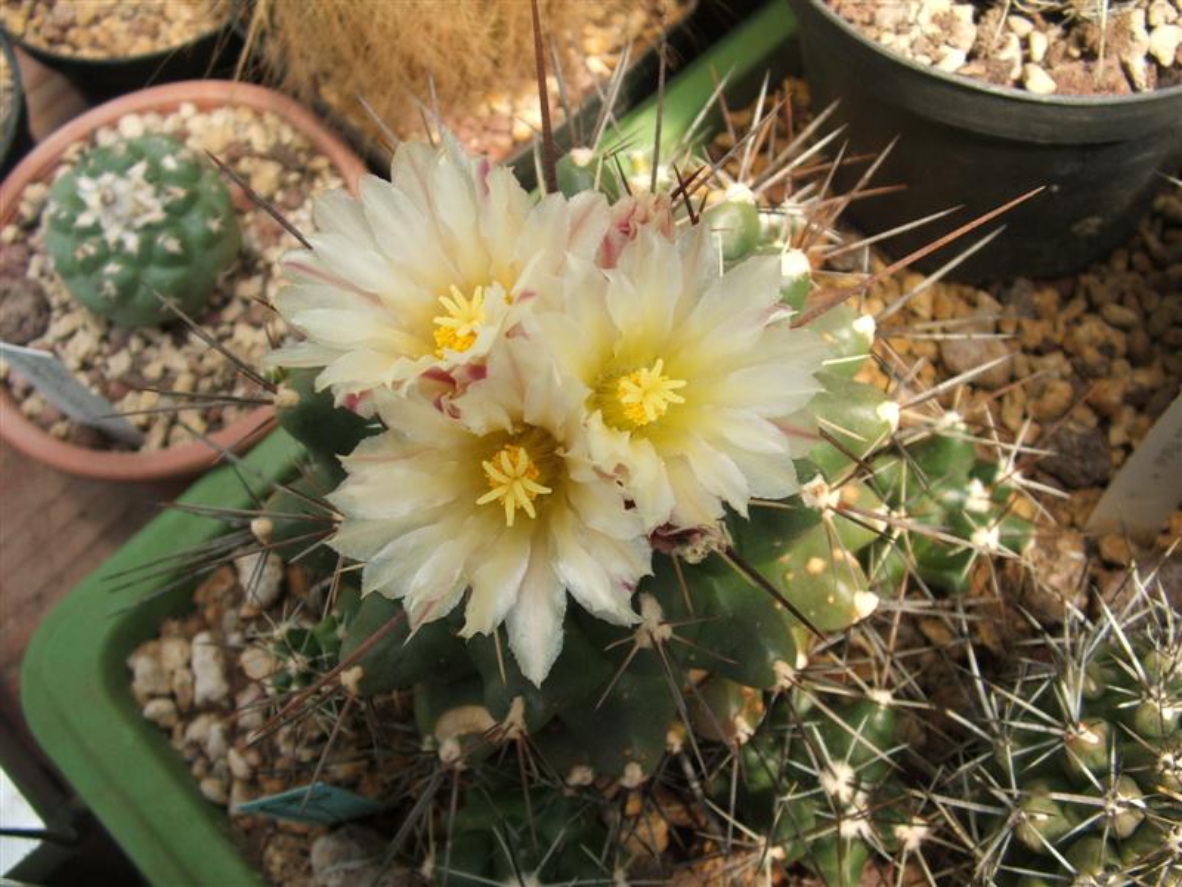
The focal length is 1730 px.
Operator: What's the z-distance of the point at (231,578) from the camera? Use centimetres. Format: JSON
Robot: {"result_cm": 37.9}
Operator: For this image, determine the depth of the white cactus flower located at (492,510). Use centimetres. Format: JSON
Robot: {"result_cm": 22.5}
Operator: how far the white cactus flower located at (492,510) from the cream petal located at (537,618)
Use centimetres. Format: JSON
Robot: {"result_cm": 1.6}
Operator: Camera-to-plant label located at (313,804) range? Use centimetres. Format: JSON
Robot: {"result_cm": 31.5}
Operator: In three-dimensional space, how far apart are the plant label located at (313,804) and the point at (1113,77)? Use centimetres. Format: JSON
Robot: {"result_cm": 20.8}
Operator: What distance separates the cream petal located at (537,618) from the camera? Use centimetres. Format: JSON
Robot: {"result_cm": 21.9}
